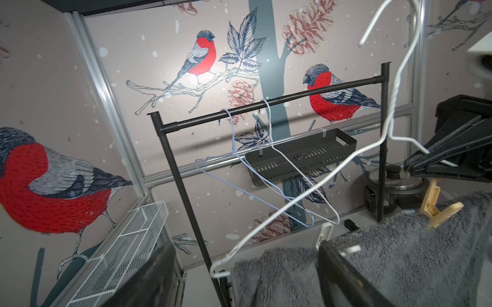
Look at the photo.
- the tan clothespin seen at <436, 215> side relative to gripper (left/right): Right.
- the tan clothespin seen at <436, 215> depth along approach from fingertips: 93 millimetres.
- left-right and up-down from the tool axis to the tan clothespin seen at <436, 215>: 237 millimetres right / 76 millimetres down.
